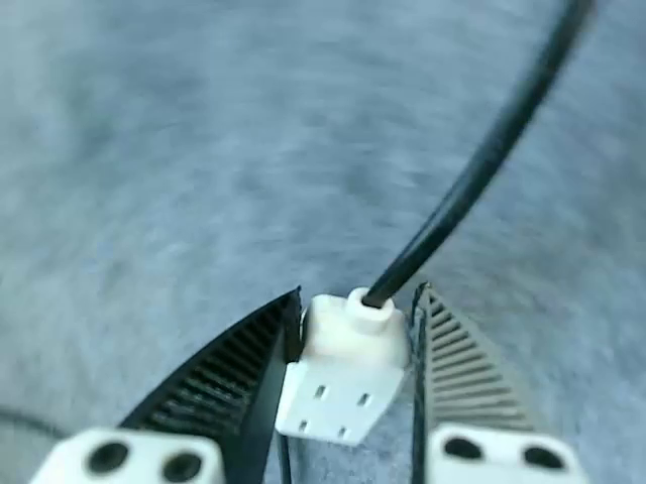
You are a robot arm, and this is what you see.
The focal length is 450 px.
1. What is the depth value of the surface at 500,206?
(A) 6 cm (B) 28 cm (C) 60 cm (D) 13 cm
D
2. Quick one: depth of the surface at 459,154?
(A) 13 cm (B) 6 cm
A
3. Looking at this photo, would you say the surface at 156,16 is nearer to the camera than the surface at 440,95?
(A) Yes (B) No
B
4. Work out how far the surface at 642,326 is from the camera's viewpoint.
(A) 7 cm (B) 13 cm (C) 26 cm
B
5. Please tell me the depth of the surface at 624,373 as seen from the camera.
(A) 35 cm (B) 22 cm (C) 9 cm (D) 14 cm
D
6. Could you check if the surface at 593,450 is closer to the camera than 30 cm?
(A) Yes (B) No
A
